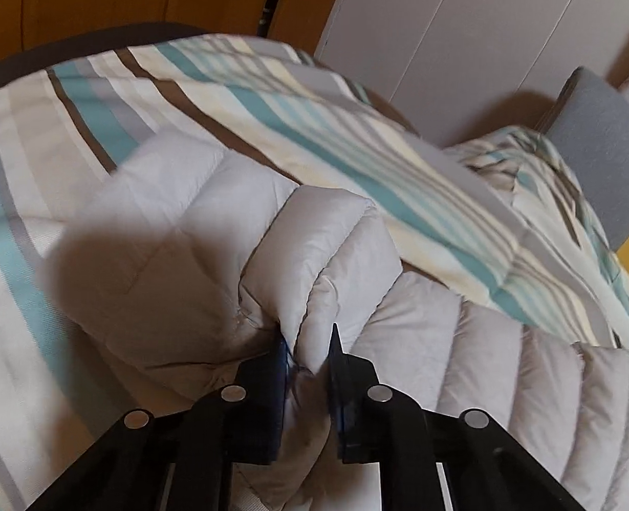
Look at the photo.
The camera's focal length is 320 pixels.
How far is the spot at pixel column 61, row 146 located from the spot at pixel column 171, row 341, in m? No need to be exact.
Approx. 0.17 metres
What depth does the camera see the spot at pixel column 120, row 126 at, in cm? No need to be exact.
Approx. 18 centimetres
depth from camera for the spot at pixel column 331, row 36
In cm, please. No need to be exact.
Approx. 113 centimetres
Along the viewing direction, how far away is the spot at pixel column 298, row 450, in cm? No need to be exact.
Approx. 9 centimetres
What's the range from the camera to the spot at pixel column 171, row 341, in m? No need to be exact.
Approx. 0.10 metres
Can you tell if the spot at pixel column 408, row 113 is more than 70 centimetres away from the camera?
Yep
